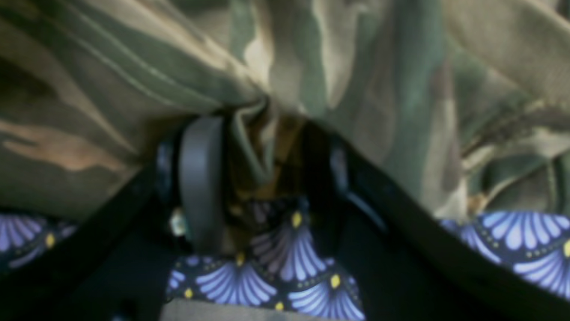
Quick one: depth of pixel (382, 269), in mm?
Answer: Roughly 72mm from the viewpoint.
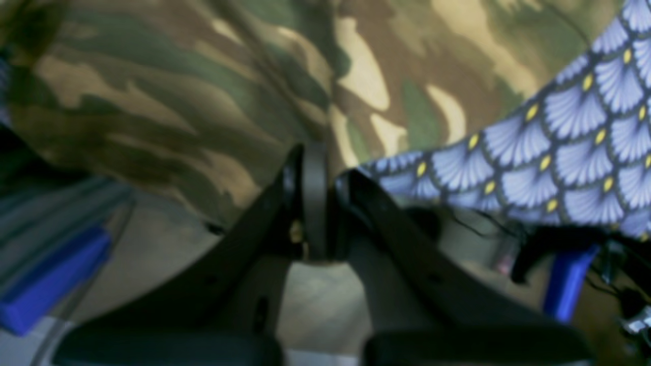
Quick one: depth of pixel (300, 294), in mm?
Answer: Roughly 1106mm from the viewpoint.
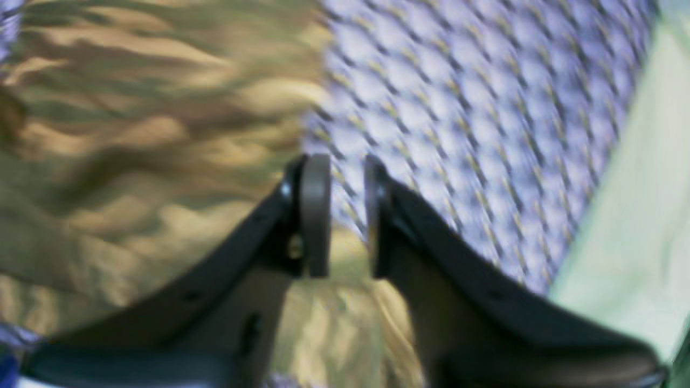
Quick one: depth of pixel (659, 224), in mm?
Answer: Roughly 297mm from the viewpoint.
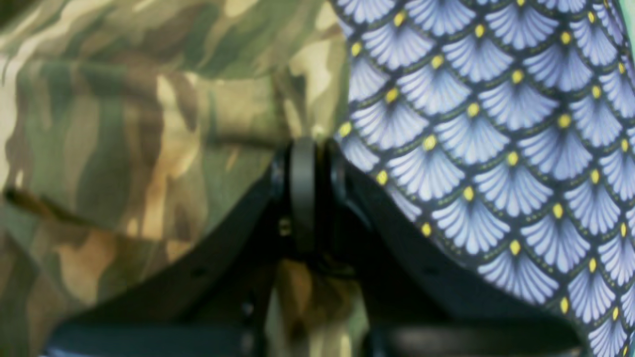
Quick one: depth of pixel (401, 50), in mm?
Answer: Roughly 125mm from the viewpoint.
